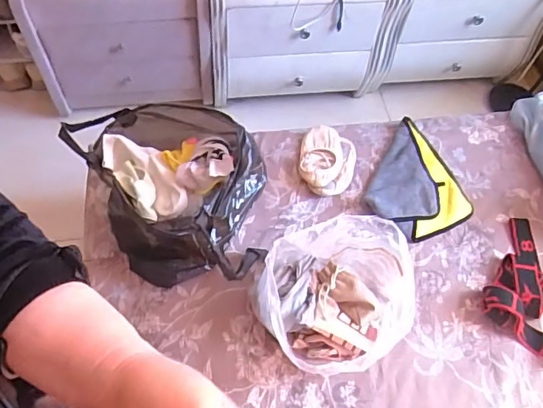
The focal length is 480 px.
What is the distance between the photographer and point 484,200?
98.2 cm

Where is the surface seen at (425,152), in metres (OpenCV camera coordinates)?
(0.322, -0.107, 1.017)

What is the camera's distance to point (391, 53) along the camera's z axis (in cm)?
144.1

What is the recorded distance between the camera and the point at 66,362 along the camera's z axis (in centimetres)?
27.1

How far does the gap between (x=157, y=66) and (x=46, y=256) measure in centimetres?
115.9

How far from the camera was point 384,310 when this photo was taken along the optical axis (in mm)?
820

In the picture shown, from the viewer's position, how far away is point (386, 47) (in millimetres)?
1417

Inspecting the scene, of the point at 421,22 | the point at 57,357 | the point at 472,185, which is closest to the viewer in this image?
the point at 57,357

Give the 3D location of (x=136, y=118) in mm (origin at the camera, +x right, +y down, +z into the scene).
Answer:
(-240, -151, 852)

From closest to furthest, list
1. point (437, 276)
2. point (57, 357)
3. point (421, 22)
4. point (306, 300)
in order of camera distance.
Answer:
point (57, 357) → point (306, 300) → point (437, 276) → point (421, 22)

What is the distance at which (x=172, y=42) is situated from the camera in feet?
4.245

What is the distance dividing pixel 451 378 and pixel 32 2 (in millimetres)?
1236

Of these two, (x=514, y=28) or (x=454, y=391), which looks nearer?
(x=454, y=391)

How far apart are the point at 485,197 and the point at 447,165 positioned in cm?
9.7

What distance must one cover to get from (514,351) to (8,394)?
2.594 feet

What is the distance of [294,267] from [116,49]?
33.58 inches

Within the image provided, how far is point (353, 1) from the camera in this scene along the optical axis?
1.268 metres

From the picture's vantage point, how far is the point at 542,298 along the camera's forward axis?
875 mm

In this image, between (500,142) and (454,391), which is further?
(500,142)

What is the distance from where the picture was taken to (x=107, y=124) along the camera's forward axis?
870 mm

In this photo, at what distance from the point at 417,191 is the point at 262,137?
34.7 cm

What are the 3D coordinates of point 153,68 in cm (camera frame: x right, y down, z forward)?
(-33.5, -38.5, 136.7)

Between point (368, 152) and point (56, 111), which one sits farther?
point (56, 111)
